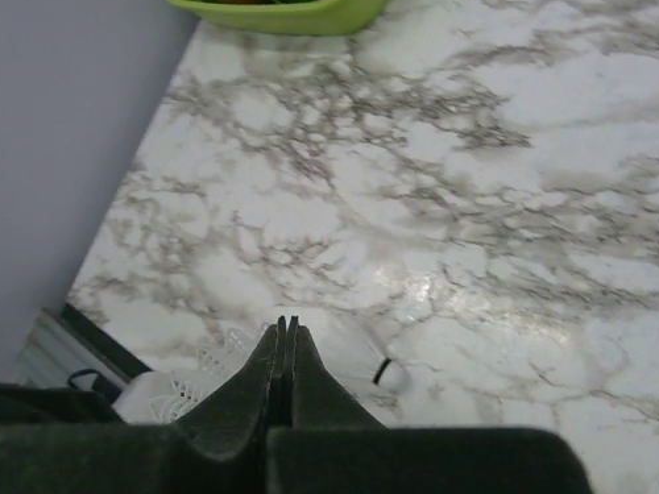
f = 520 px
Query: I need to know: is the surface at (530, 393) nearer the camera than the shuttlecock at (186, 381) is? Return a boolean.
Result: true
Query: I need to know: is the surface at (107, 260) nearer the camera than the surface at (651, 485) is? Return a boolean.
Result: false
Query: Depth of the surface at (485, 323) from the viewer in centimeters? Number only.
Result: 44.5
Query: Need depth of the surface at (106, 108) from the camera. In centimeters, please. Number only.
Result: 75.7
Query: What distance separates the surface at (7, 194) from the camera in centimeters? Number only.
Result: 68.7
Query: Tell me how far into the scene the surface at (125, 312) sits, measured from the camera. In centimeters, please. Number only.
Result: 68.2
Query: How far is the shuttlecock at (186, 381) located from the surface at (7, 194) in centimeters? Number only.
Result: 37.4
